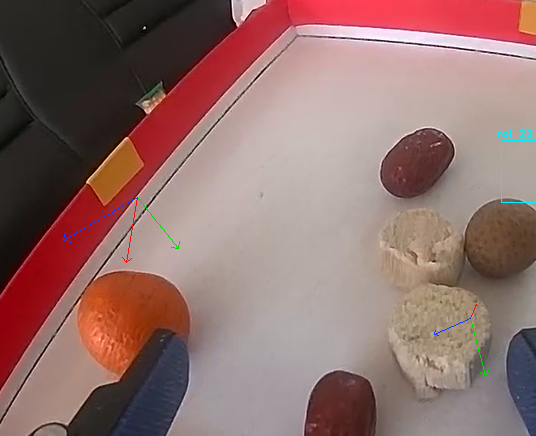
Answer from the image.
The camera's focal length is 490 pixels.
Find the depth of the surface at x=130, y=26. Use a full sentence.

The camera sees the surface at x=130, y=26 at a depth of 82.8 centimeters.

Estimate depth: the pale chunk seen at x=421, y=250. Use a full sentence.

The pale chunk seen at x=421, y=250 sits 12.6 centimeters from the camera.

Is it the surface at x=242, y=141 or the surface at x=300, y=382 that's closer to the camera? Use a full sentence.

Measured from the camera, the closer of the surface at x=242, y=141 and the surface at x=300, y=382 is the surface at x=300, y=382.

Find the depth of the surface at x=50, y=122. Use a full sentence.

The camera is separated from the surface at x=50, y=122 by 79.5 centimeters.

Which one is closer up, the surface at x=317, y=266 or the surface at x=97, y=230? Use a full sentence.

Checking the surface at x=317, y=266 against the surface at x=97, y=230, the one with less depth is the surface at x=317, y=266.

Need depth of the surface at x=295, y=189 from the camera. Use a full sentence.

Measured from the camera, the surface at x=295, y=189 is 17.4 centimeters away.

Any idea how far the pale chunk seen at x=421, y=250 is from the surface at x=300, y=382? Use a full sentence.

Going straight from the pale chunk seen at x=421, y=250 to the surface at x=300, y=382 covers 4.8 centimeters.

